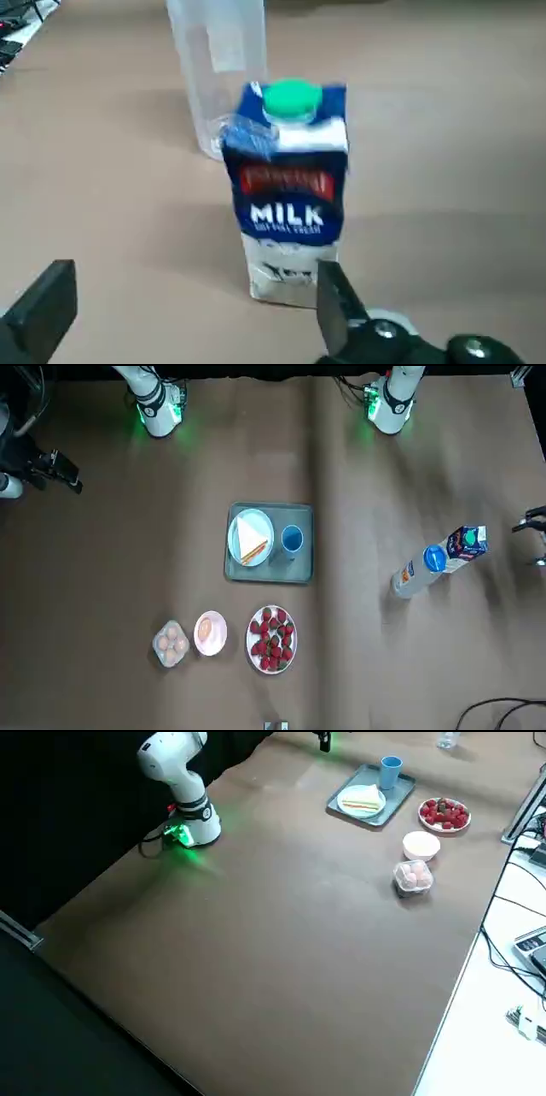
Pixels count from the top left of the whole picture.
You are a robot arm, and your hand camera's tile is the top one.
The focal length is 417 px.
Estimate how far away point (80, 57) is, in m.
0.694
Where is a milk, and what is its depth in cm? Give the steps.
Position in the image: (289, 200)
Edge pixels: (231, 193), (343, 193)
Size in pixels = 343 − 231 = 112 px
Actual size ≈ 7.0 cm
Depth = focal length × actual size ÷ size in pixels = 417 × 7.0 ÷ 112 = 26.1 cm
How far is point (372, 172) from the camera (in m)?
0.449
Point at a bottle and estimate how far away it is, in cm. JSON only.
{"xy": [216, 40], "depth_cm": 38.2}
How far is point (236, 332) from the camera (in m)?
0.347
